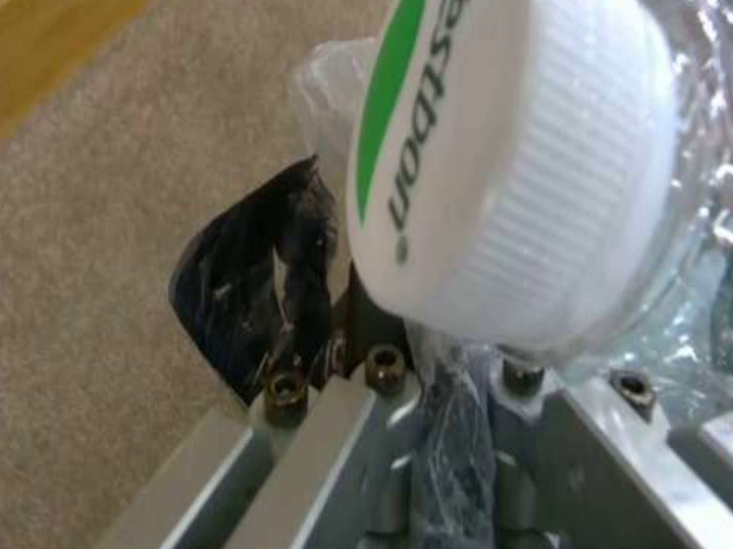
Prompt: Distance of pixel (145, 319) from the lens? (in cm) Number only.
Response: 42.6

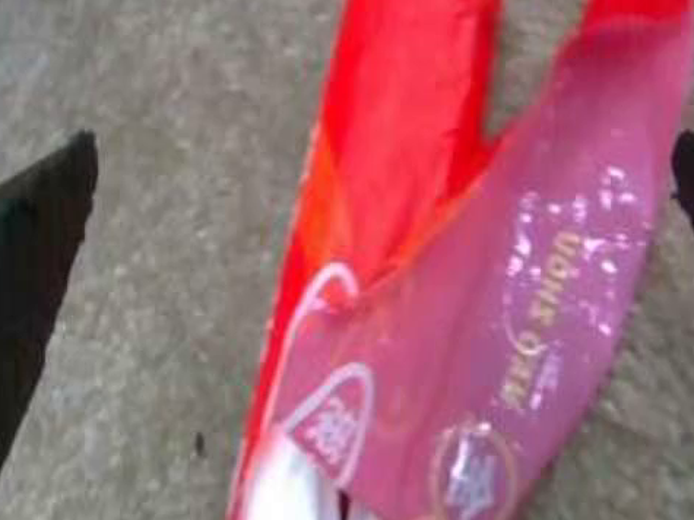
Prompt: Distance of pixel (259, 151) from the lens? (in cm) Number only.
Response: 20.5

